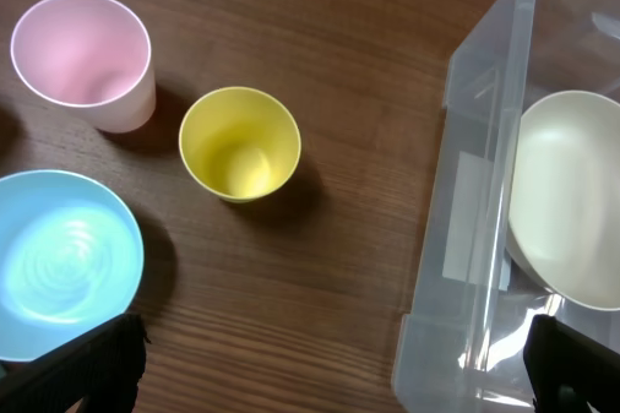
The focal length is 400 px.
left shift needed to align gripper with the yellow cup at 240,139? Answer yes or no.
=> yes
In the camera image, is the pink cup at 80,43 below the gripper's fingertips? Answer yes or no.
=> no
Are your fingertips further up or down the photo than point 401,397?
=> up
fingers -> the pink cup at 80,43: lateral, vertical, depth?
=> 183 mm to the left, 45 mm up and 227 mm forward
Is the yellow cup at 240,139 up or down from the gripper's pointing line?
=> down
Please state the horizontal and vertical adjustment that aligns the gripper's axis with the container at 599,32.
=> 202 mm to the right and 50 mm up
